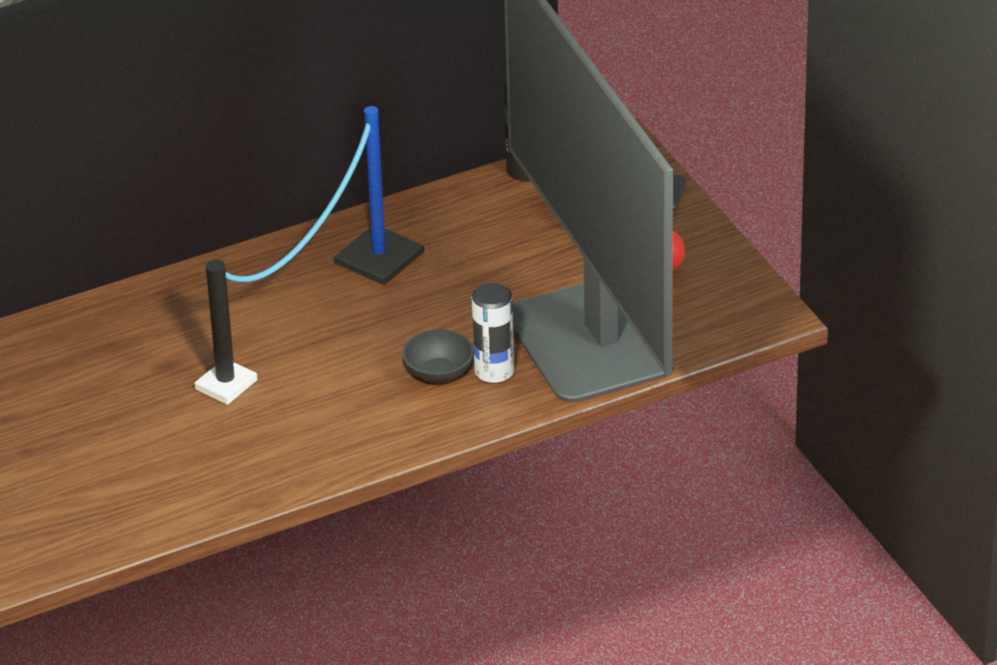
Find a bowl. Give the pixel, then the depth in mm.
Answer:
(438, 355), 5273 mm

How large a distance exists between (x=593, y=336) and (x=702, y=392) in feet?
3.639

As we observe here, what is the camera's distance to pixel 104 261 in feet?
18.881

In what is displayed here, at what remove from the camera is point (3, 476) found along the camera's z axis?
5114mm

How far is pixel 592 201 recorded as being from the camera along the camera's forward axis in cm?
511.0

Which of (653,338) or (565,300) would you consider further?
(565,300)

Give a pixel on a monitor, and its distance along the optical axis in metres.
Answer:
(594, 209), 5.110 metres

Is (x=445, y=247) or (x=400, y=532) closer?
(x=445, y=247)

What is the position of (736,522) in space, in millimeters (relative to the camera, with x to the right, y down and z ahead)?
(370, 295, 6129)

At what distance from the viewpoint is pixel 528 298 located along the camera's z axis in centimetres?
535.6

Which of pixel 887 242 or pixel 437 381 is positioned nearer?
pixel 437 381

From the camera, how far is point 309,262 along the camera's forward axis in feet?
17.870

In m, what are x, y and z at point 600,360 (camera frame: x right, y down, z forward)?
(0.135, 0.037, 5.250)

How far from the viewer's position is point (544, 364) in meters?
5.246

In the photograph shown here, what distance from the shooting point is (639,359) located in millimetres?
5249

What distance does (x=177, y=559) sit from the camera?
5.006m

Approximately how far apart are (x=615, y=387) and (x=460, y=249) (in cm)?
37.5

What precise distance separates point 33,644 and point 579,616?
0.826 meters

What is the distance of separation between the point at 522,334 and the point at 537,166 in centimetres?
22.7
